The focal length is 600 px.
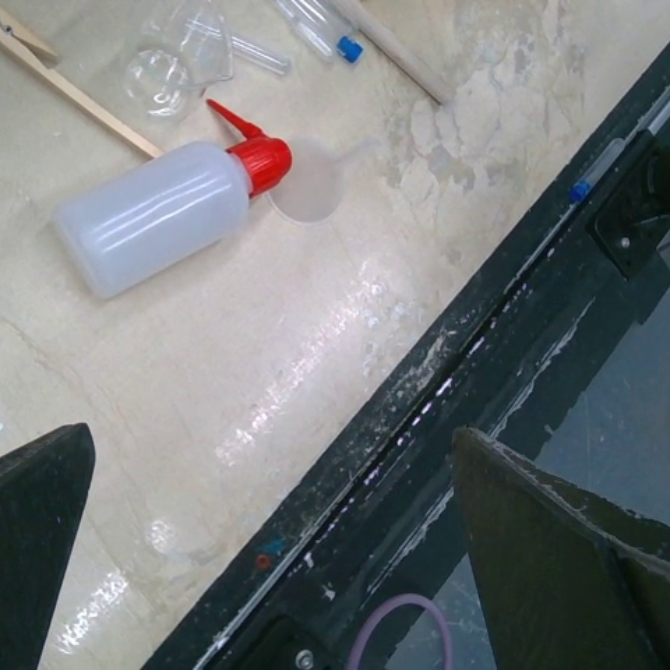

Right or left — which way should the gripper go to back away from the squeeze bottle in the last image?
Right.
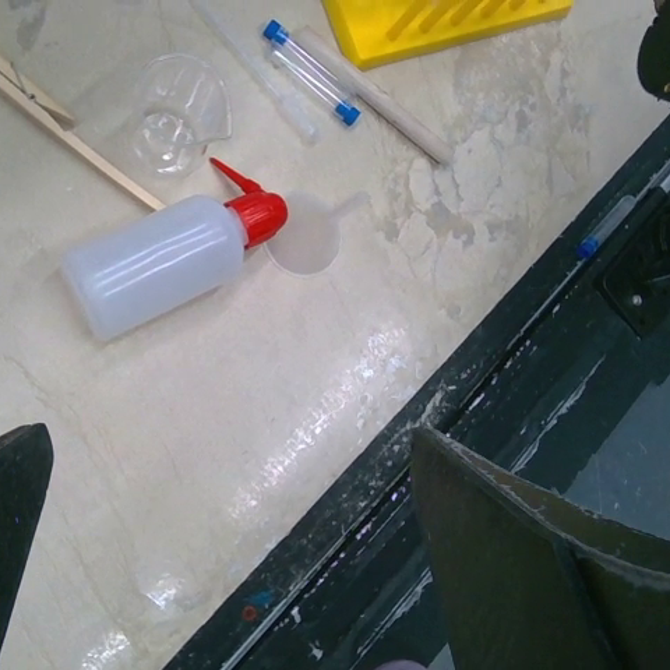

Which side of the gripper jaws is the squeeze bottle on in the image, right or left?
Left.
